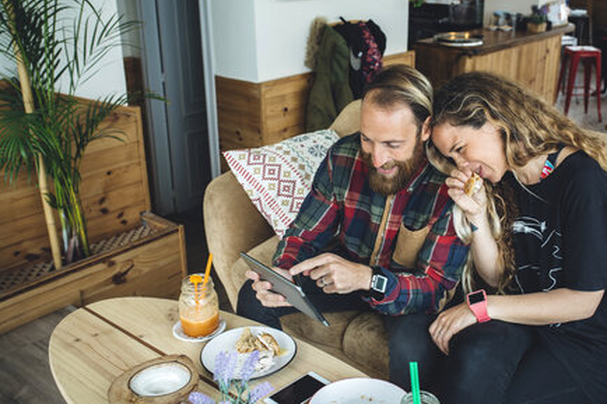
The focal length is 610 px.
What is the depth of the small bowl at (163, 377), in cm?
132.3
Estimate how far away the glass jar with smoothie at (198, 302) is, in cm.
150.6
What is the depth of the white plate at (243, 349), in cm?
147.0
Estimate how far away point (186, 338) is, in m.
1.54
